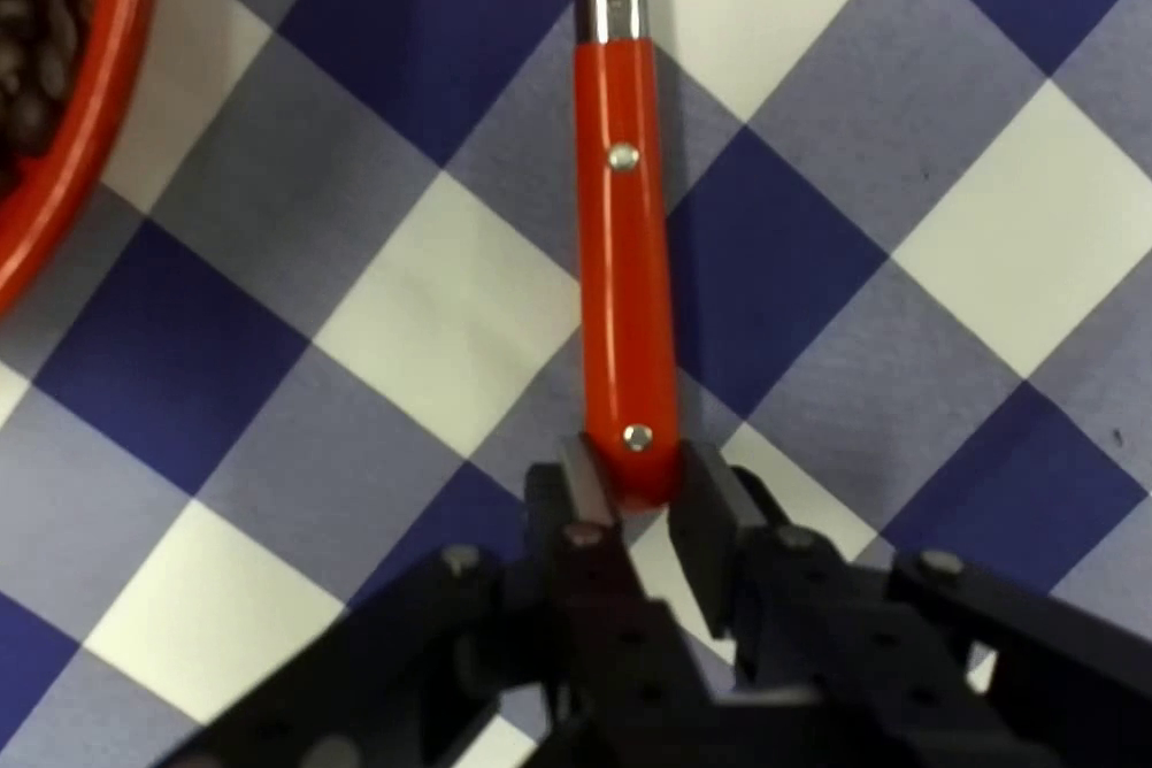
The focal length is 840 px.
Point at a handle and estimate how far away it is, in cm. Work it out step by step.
Position in the image: (629, 360)
Edges: (579, 250), (665, 247)
Size in pixels = √((665 - 579)² + (250 - 247)²) = 86 px
True size ≈ 1.6 cm
Depth = focal length × true size / size in pixels = 840 × 1.6 / 86 = 15.6 cm
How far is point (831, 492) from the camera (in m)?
0.183
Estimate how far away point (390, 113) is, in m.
0.162
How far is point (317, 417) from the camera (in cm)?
17.7
